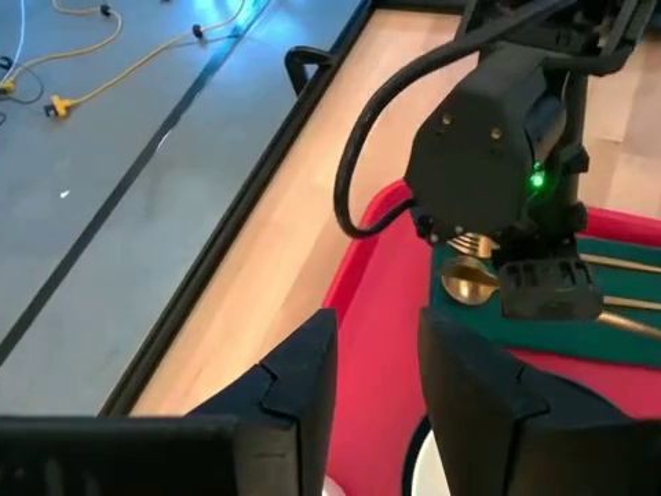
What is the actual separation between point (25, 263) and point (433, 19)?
1.877 metres

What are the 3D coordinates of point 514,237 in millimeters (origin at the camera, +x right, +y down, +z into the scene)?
(119, -7, 286)

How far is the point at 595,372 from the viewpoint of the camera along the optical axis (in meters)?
0.386

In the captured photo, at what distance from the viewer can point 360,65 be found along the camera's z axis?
657mm

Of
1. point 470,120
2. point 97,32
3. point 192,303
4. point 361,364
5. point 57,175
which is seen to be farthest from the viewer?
point 97,32

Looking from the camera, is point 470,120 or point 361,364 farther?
point 361,364

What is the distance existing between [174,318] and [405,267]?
264 millimetres

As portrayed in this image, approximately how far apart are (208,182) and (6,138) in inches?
51.77

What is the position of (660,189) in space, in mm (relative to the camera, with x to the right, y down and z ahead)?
(344, -61, 453)

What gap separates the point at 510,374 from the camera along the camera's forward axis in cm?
7.1

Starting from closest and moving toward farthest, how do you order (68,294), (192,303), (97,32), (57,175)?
(192,303)
(68,294)
(57,175)
(97,32)

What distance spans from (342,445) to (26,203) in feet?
7.103

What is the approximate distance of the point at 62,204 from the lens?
1.961m

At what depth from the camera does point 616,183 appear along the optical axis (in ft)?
1.535

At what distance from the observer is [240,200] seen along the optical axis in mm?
565

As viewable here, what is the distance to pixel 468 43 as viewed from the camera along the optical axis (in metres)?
0.225

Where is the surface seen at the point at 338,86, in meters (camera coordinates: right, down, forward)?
(0.011, -0.234, 0.647)

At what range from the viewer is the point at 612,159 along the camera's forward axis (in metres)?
0.484

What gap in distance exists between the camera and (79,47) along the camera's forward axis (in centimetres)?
257.9

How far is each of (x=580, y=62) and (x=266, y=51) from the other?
2.178m

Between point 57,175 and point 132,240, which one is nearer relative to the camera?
point 132,240

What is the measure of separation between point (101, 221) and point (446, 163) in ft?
6.288
